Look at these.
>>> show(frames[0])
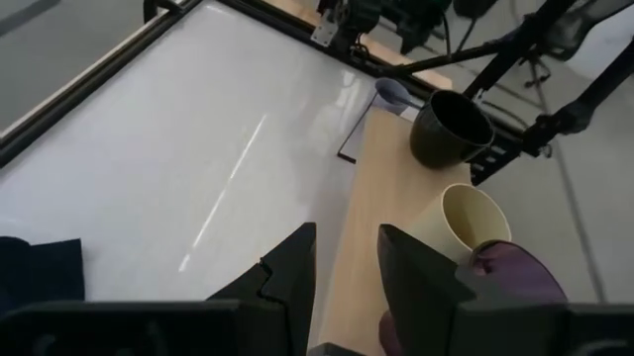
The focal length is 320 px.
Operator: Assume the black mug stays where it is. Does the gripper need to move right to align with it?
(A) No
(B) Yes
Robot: B
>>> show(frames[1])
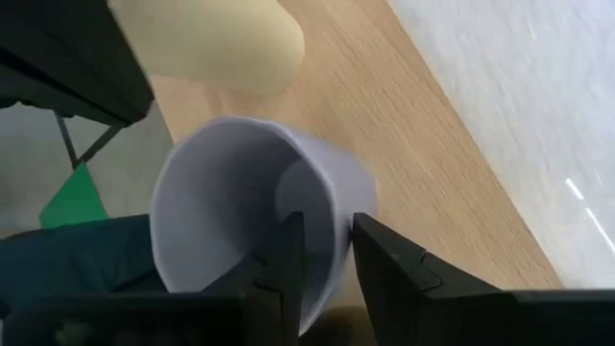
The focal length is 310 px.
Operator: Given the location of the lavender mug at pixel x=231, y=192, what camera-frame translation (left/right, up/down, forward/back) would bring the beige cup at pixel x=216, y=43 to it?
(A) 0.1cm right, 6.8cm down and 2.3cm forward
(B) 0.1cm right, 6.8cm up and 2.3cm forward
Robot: A
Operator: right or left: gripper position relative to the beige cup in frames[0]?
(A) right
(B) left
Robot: B
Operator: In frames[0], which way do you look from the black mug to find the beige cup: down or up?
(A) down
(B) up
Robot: A
